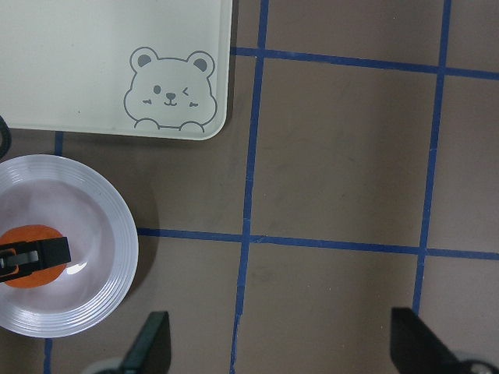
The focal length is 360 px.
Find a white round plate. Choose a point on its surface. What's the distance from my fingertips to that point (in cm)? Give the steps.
Where the fingertips would meet: pixel (277, 317), depth ~ 16.0 cm
White round plate: pixel (52, 191), depth ~ 44.1 cm
Forward = object depth - fingertip depth = 44.1 - 16.0 = 28.1 cm
Right of the fingertips ~ -25.3 cm
Down from the fingertips ~ -5.2 cm
Distance = sqrt(forward**2 + right**2 + down**2) = sqrt(28.1**2 + (-25.3)**2 + (-5.2)**2) = 38.2 cm
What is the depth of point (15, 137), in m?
0.454
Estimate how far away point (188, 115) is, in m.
0.460
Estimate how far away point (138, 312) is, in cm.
47.7
